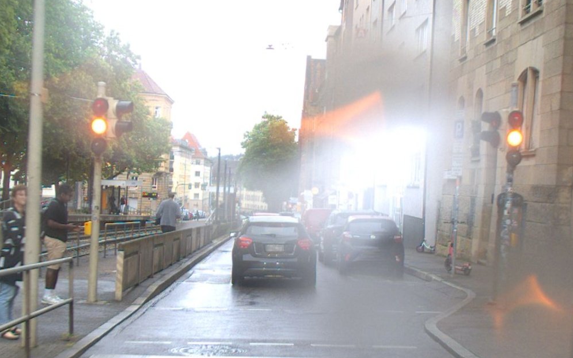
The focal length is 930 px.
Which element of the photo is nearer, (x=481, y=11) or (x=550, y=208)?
(x=550, y=208)

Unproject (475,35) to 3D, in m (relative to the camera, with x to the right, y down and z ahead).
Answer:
(6.09, -4.40, 30.01)

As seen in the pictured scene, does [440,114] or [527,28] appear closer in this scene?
[527,28]

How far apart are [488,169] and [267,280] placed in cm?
1017

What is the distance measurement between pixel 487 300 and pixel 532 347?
5795 millimetres

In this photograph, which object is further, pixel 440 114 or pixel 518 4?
pixel 440 114

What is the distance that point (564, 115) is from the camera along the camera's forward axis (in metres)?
20.8

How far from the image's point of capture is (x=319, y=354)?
896cm

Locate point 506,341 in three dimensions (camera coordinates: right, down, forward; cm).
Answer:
(232, 163, 973)

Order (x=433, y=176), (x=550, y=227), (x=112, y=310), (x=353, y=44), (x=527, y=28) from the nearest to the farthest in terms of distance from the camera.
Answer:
(x=112, y=310)
(x=550, y=227)
(x=527, y=28)
(x=433, y=176)
(x=353, y=44)

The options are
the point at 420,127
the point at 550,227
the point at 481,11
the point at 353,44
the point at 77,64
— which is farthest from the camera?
the point at 353,44

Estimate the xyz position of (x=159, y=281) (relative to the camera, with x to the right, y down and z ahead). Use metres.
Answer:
(-2.28, 1.74, 16.59)

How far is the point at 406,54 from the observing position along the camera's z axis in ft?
146

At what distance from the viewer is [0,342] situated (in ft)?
28.8

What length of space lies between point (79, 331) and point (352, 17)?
62291 millimetres

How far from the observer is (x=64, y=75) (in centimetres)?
5801

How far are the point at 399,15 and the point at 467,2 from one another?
52.3 feet

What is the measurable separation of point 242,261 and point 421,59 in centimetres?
2356

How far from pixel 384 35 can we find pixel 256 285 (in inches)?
1434

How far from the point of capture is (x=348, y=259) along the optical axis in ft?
78.1

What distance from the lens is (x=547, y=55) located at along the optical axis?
22.1 metres

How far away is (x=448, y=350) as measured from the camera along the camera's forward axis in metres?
9.53

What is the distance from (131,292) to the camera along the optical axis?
14732 mm
